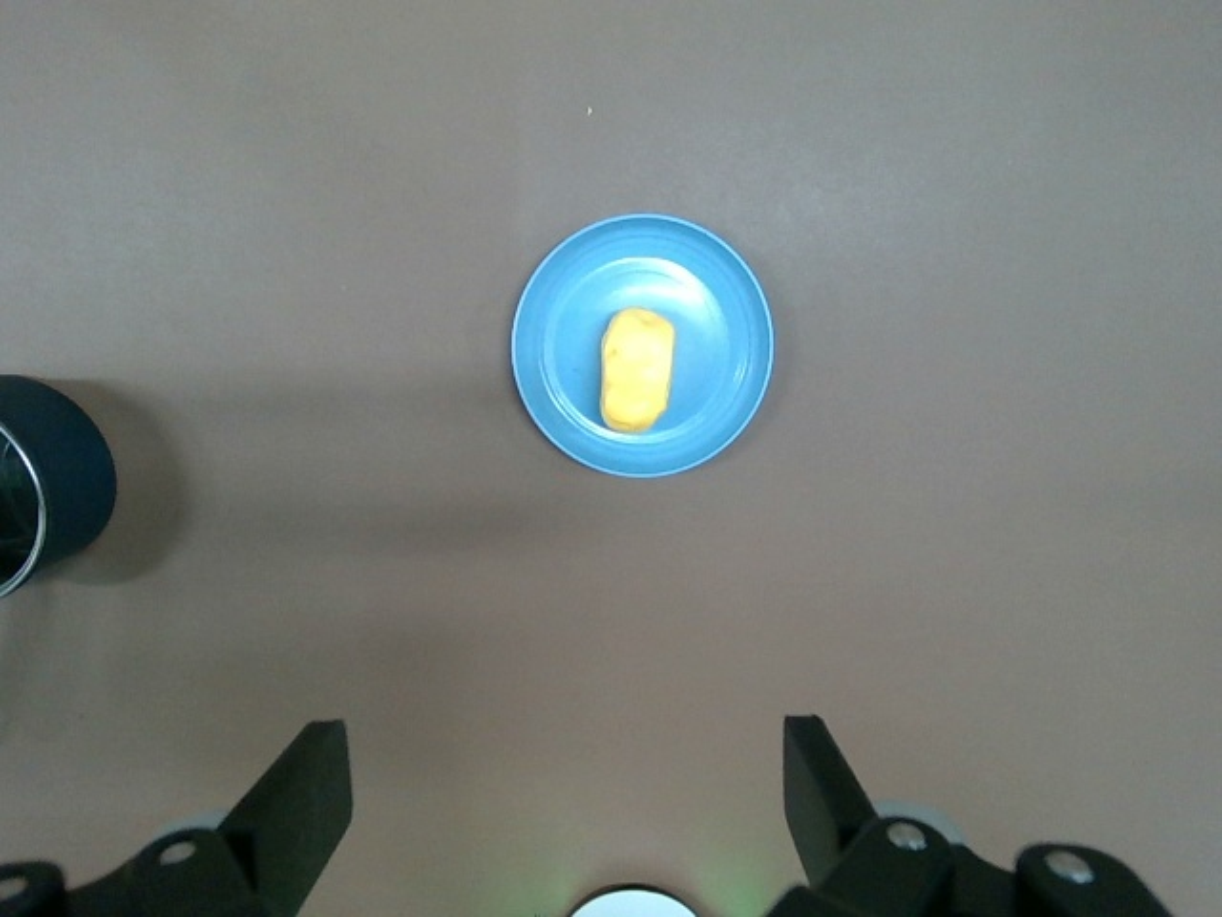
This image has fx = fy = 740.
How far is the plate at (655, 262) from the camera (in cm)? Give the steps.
Physical size ≈ 19.7 cm
Edge pixels: (642, 214), (642, 476)
Size in the image = 476 - 214 = 262 px
Distance = focal length × physical size / size in the image = 740 × 19.7 / 262 = 55.6 cm
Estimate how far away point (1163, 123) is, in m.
0.535
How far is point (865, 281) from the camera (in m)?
0.565
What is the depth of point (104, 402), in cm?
59.7
